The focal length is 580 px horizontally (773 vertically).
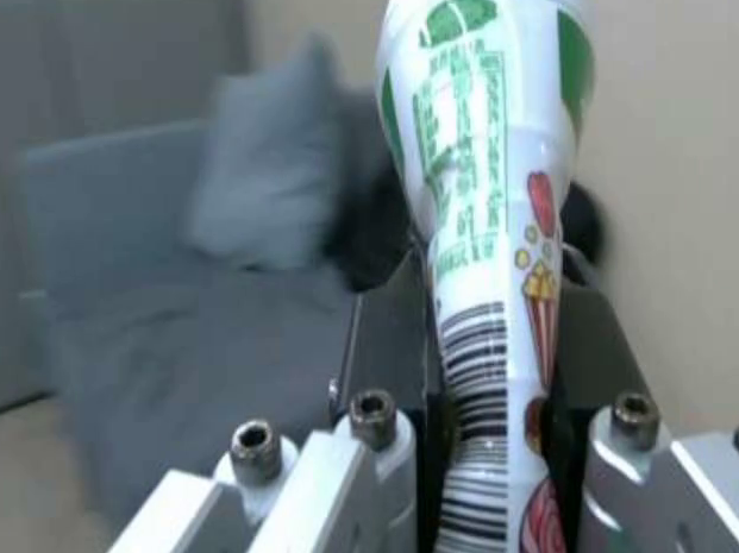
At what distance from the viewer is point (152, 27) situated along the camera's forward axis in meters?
1.785

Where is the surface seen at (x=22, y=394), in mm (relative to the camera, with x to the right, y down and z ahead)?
(-979, 253, 1762)

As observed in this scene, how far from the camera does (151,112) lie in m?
1.812

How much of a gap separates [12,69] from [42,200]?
26.4 centimetres

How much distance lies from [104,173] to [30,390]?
20.75 inches

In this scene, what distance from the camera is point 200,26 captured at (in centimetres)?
185.4

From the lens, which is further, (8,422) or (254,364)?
(8,422)

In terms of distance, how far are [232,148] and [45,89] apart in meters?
0.603

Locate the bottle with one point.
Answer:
(487,214)

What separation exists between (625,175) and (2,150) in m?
1.552

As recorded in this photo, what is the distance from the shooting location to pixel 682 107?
81.3cm

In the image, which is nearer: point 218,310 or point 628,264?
point 628,264

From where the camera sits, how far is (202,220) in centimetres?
149.3

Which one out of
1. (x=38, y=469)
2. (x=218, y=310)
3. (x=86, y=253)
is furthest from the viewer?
(x=86, y=253)

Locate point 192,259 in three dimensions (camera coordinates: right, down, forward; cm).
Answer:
(-43.2, -2.9, 150.7)

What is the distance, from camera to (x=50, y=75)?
1.673 meters

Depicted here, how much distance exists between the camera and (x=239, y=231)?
1.345 metres

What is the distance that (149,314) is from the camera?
43.93 inches
